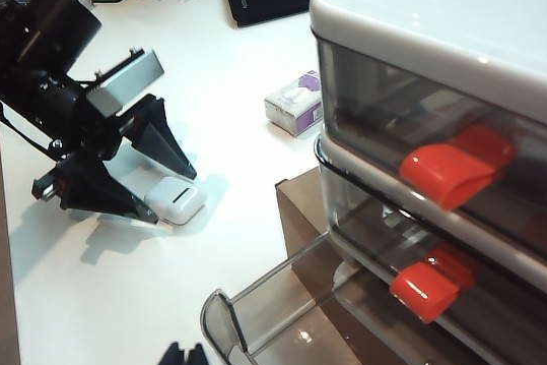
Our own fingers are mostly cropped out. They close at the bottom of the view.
- What lateral offset do the fingertips have to make up to be aligned with the case at pixel (177,200), in cm?
- 5 centimetres left
- How deep is the case at pixel (177,200) relative to the fingertips, in the gripper's pointing direction, in cm?
- 29 centimetres
